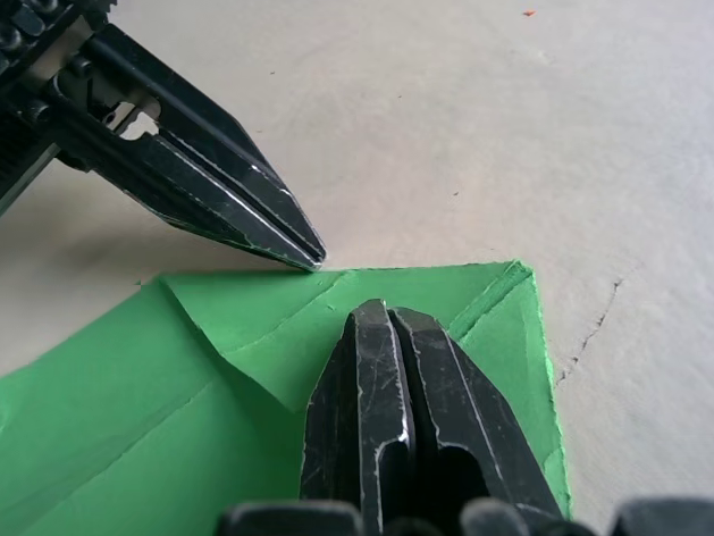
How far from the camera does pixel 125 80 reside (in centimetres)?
10.7

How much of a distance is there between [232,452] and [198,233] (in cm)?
5.3

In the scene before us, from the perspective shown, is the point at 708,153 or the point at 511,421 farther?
the point at 708,153

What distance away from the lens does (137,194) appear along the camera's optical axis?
0.353 feet

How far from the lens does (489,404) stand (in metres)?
0.066

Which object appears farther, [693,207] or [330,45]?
[330,45]

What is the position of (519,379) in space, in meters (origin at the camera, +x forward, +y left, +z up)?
(0.094, -0.035, -0.024)

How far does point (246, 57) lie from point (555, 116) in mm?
129

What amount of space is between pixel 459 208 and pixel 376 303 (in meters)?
0.047

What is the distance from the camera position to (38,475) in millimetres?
105

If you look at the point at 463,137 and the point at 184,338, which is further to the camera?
the point at 463,137

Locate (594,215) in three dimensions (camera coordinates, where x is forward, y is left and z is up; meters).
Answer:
(0.115, -0.062, 0.014)

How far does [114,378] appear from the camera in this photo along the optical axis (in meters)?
0.116

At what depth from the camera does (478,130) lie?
0.139 m

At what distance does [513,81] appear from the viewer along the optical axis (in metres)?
0.147

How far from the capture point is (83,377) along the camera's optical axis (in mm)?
118

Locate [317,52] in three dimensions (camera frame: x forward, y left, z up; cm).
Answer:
(18.0, 1.6, 8.8)

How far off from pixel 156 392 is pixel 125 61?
0.081 meters

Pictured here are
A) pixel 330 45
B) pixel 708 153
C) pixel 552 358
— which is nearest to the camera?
pixel 552 358

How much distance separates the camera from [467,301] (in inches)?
4.25

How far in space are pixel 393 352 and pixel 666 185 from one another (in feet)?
0.310

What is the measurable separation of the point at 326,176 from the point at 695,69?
12.0 cm

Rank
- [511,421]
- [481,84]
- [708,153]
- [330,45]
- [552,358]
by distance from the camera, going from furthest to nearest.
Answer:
[330,45] > [481,84] > [708,153] > [552,358] > [511,421]
